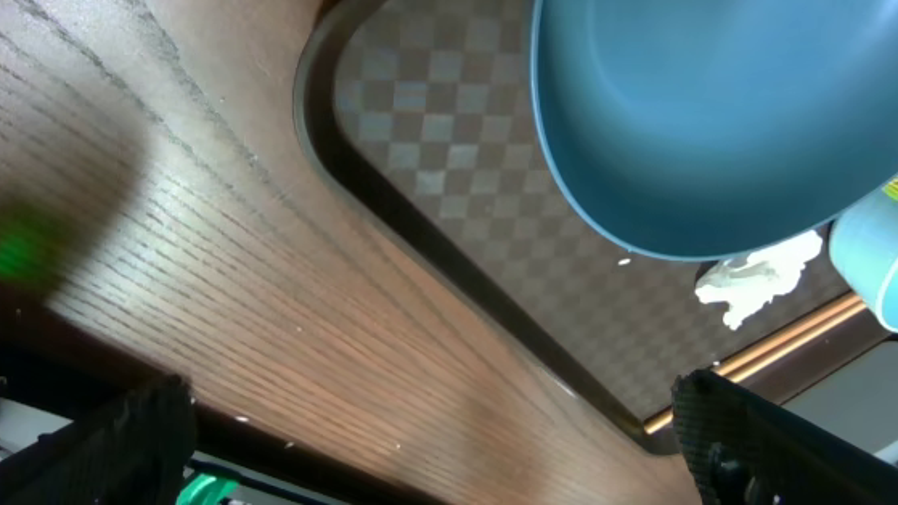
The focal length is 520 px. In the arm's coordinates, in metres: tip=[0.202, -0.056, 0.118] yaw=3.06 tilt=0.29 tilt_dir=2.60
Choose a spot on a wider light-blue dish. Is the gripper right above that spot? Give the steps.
Wider light-blue dish: at (734, 44)
Spot straight below the gripper: (340, 123)
Offset right in the image ~ 0.166 m
Offset up in the image ~ 0.023 m
Image right, in the arm's axes = (cos(yaw), sin(yaw)) = (cos(3.06), sin(3.06)) = (-0.997, 0.082)
Image up, in the arm's axes = (-sin(yaw), cos(yaw)) = (-0.082, -0.997)
Move = offset right * image right + offset up * image up = 0.166 * (-0.997, 0.082) + 0.023 * (-0.082, -0.997) = (-0.167, -0.009) m
Goal = tip + move = (0.202, -0.056) + (-0.167, -0.009) = (0.035, -0.065) m
Distance to move = sqrt((-0.167)**2 + (-0.009)**2) = 0.167 m
Lined up (within 0.02 m)? 0.167 >= 0.02, so no
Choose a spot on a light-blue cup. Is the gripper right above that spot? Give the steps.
Light-blue cup: at (884, 245)
Spot straight below the gripper: (340, 123)
Offset right in the image ~ 0.251 m
Offset up in the image ~ -0.067 m
Image right, in the arm's axes = (cos(yaw), sin(yaw)) = (cos(3.06), sin(3.06)) = (-0.997, 0.082)
Image up, in the arm's axes = (-sin(yaw), cos(yaw)) = (-0.082, -0.997)
Move = offset right * image right + offset up * image up = 0.251 * (-0.997, 0.082) + (-0.067) * (-0.082, -0.997) = (-0.245, 0.087) m
Goal = tip + move = (0.202, -0.056) + (-0.245, 0.087) = (-0.043, 0.031) m
Distance to move = sqrt((-0.245)**2 + 0.087**2) = 0.260 m
Lined up (within 0.02 m)? 0.260 >= 0.02, so no
